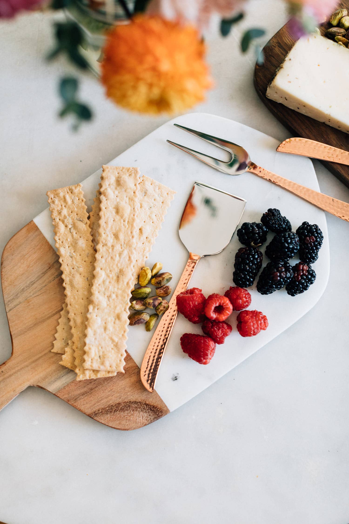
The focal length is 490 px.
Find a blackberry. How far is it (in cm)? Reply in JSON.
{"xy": [309, 242], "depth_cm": 35.3}
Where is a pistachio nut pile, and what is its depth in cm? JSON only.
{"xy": [148, 300], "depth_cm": 35.9}
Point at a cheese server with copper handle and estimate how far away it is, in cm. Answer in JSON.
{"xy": [200, 243], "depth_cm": 36.6}
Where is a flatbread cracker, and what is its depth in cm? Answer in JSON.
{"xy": [121, 259], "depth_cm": 35.2}
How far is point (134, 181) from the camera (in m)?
0.361
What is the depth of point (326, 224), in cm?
38.2
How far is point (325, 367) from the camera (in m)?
0.375
